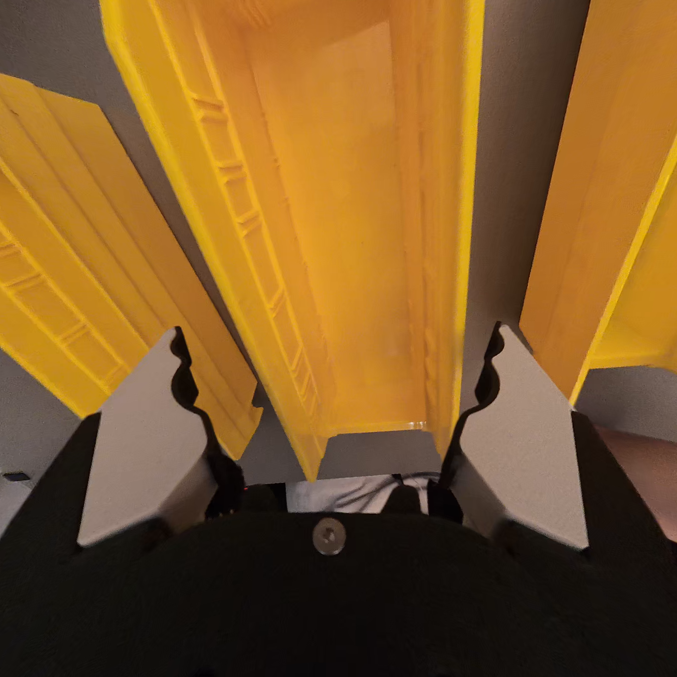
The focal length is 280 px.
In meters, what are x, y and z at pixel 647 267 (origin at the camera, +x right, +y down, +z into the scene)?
(0.236, -0.054, 0.217)

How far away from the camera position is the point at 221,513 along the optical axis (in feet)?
0.52

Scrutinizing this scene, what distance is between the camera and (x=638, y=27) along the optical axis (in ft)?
0.40

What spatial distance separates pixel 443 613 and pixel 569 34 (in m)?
0.27

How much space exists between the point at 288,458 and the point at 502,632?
41.7 centimetres

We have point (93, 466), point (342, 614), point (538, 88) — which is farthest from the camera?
point (538, 88)

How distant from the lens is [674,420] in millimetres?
321

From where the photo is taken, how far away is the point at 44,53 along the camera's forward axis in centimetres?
18.3

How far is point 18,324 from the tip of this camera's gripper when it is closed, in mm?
231

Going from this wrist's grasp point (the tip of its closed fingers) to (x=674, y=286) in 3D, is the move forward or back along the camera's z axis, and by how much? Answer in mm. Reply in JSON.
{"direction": "forward", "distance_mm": 49}

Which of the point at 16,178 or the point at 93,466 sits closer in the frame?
the point at 93,466

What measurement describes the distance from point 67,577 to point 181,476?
2.1 cm

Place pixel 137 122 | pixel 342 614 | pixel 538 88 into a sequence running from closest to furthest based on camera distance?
pixel 342 614 → pixel 538 88 → pixel 137 122

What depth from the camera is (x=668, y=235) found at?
0.20 m

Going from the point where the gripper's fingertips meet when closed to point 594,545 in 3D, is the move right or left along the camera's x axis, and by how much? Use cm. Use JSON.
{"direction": "right", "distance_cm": 4.8}

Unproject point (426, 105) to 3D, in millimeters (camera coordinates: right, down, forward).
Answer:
(36, -97, 118)

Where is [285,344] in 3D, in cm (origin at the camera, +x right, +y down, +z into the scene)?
(-3.3, 0.4, 17.7)

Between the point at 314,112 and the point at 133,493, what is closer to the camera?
the point at 133,493

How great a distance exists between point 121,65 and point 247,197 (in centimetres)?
6.3

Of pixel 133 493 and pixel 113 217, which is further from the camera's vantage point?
pixel 113 217

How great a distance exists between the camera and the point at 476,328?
275mm

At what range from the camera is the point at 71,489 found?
6.2 cm

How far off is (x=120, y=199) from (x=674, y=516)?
1.598ft

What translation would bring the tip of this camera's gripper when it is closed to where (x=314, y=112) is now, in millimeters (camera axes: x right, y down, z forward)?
(-14, -120, 16)

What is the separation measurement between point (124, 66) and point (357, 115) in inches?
4.76

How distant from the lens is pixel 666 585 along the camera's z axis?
47 millimetres

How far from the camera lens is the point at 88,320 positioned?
242 mm
